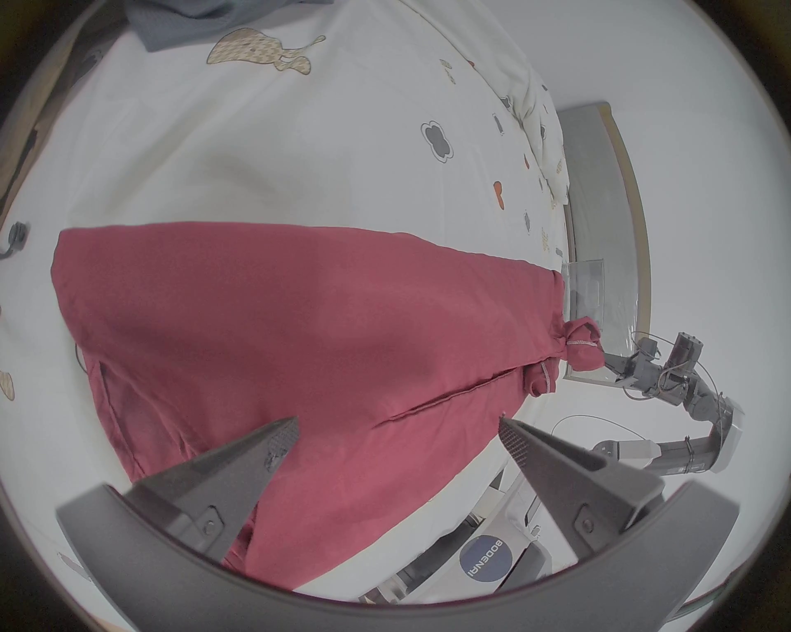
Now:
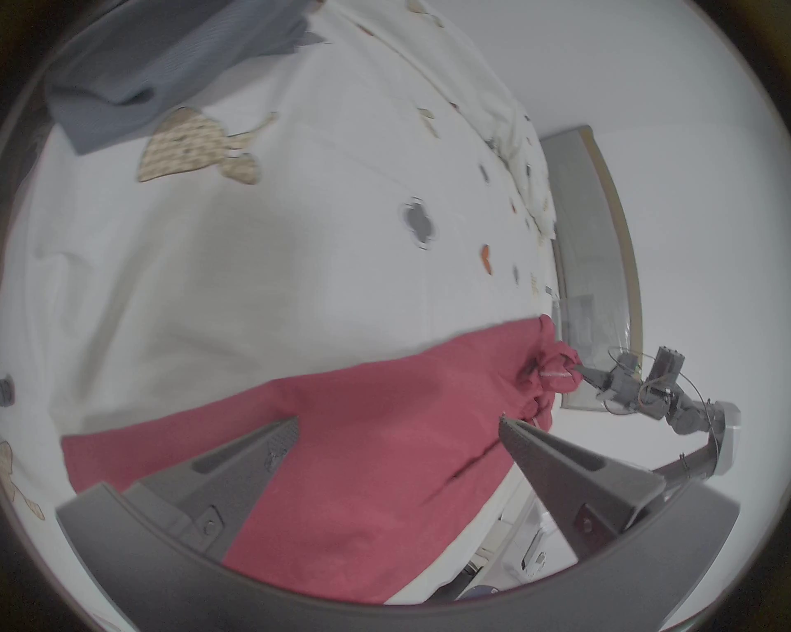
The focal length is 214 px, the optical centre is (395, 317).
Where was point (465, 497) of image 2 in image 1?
[476, 420]
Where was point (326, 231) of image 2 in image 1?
[360, 123]
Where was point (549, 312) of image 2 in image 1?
[560, 272]
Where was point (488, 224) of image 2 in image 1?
[501, 166]
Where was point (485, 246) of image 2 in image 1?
[497, 182]
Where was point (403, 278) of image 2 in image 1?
[423, 178]
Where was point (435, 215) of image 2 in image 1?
[452, 140]
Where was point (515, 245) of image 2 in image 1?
[527, 196]
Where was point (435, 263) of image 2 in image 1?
[451, 177]
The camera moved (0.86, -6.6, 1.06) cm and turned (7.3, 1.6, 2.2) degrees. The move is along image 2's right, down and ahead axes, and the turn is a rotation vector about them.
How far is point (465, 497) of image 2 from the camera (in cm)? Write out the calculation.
In image 1: (476, 420)
Lens distortion: too large to triangulate
Depth ≈ 18.8 cm
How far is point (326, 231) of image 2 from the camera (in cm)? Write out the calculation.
In image 1: (360, 123)
Lens distortion: too large to triangulate
Depth ≈ 11.9 cm
